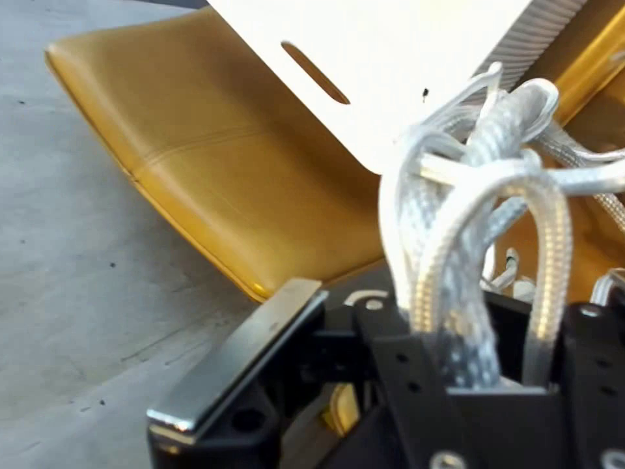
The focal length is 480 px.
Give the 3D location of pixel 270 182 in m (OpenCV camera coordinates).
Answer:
(-0.039, -0.049, 0.448)

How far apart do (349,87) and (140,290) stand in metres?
0.33

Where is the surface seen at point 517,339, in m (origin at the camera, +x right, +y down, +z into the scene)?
(0.058, 0.030, 0.133)

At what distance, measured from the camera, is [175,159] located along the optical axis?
429 millimetres

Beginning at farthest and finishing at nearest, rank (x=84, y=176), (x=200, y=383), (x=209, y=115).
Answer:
1. (x=84, y=176)
2. (x=209, y=115)
3. (x=200, y=383)

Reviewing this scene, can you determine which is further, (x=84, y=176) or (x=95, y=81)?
(x=84, y=176)

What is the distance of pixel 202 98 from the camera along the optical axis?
0.48 meters

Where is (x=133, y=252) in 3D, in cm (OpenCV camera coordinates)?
(-21.4, 2.1, 58.6)

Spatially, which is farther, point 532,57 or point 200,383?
point 532,57

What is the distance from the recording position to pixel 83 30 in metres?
0.73

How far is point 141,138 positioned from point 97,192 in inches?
8.23

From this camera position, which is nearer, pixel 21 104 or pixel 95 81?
pixel 95 81

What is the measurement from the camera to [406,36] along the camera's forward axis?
494 millimetres

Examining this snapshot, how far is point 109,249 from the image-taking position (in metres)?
0.57

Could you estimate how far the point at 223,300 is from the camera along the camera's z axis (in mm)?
608

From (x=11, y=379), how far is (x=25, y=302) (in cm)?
7.9

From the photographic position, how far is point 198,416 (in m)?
0.09

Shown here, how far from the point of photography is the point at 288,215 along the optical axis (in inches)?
16.81

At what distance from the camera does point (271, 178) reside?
45.1 cm

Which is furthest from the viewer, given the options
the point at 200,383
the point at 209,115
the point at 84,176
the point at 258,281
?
the point at 84,176

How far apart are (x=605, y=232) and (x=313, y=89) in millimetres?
317

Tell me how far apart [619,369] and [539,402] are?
17mm

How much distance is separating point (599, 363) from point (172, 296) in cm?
53.6
